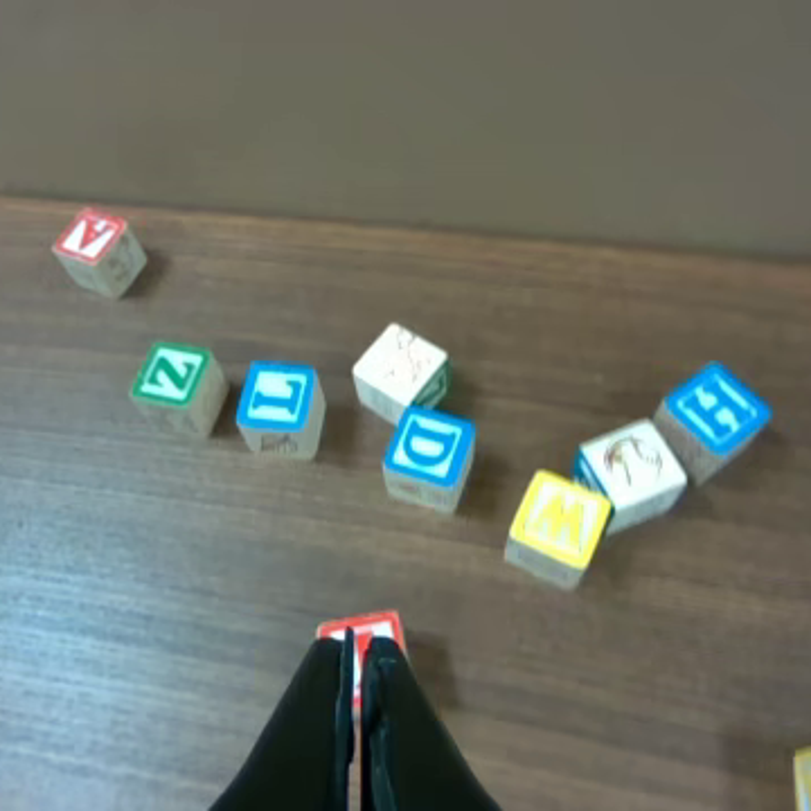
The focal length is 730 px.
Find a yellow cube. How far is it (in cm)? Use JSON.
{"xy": [559, 521], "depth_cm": 27.1}
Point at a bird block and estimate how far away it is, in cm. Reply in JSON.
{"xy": [280, 406], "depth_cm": 31.0}
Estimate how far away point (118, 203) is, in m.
0.43
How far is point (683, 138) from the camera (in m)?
0.31
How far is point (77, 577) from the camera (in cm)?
31.6
